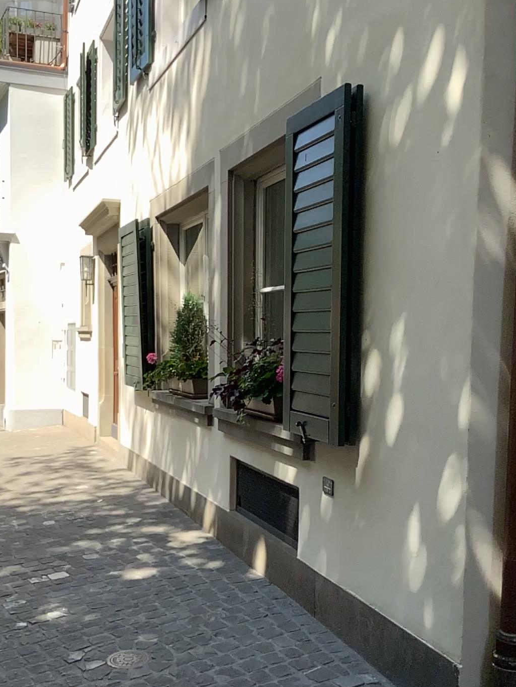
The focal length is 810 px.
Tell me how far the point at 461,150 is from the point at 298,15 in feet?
5.57

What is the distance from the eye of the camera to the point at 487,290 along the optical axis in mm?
2731

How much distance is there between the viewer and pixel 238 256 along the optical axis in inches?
197

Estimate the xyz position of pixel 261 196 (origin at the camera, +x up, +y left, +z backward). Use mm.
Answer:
(861, -19, -4735)

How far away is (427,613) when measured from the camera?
116 inches

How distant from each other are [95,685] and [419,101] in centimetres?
259

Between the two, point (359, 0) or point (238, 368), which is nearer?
point (359, 0)

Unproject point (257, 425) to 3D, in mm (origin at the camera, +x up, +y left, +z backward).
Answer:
(-463, 3, -4530)

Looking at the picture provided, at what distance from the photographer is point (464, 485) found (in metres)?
2.81

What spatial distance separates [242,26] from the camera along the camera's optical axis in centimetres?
491

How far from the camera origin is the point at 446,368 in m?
2.89

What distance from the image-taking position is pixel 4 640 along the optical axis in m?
3.63

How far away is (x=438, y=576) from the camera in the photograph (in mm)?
2918

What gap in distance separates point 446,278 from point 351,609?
1.52m

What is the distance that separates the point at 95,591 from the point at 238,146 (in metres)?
2.69

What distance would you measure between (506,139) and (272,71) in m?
2.03

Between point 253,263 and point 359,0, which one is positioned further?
point 253,263

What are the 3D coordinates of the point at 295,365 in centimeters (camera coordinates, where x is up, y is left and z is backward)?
(-10, -18, -383)

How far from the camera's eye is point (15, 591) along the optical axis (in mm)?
4290

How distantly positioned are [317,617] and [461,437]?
144cm
